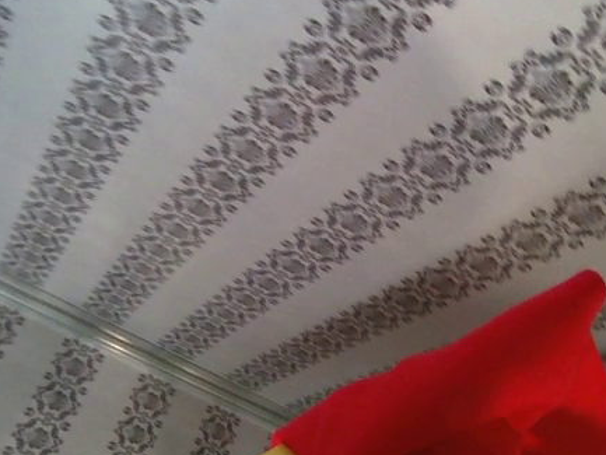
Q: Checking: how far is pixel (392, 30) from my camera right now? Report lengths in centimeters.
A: 41.8
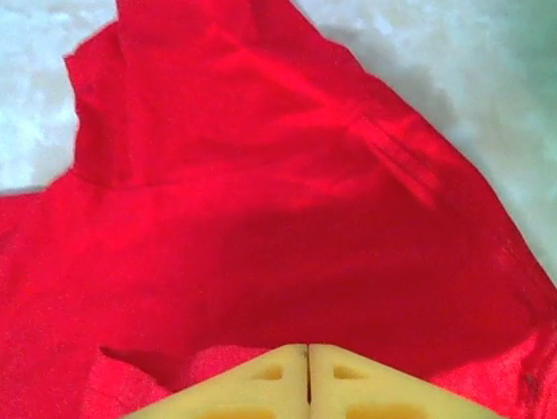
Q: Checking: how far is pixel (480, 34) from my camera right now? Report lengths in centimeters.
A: 27.7
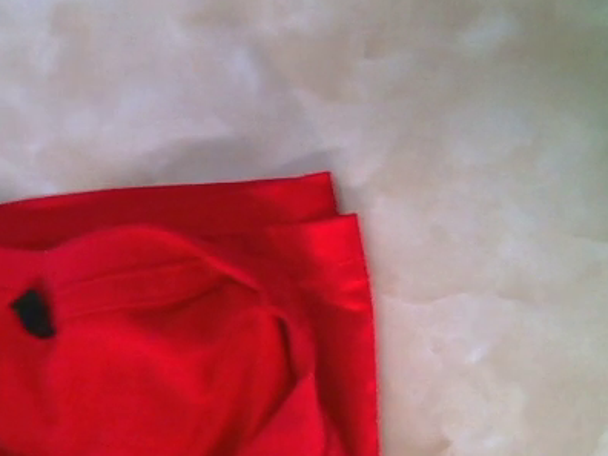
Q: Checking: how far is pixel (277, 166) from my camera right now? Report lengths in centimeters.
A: 20.5
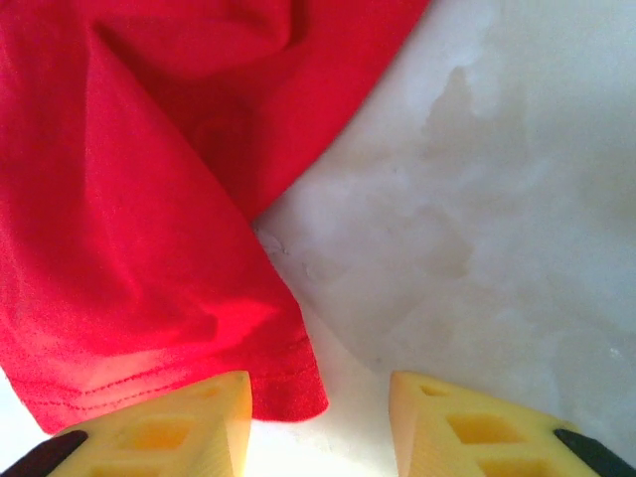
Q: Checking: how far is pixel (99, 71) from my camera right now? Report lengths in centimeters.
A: 10.3
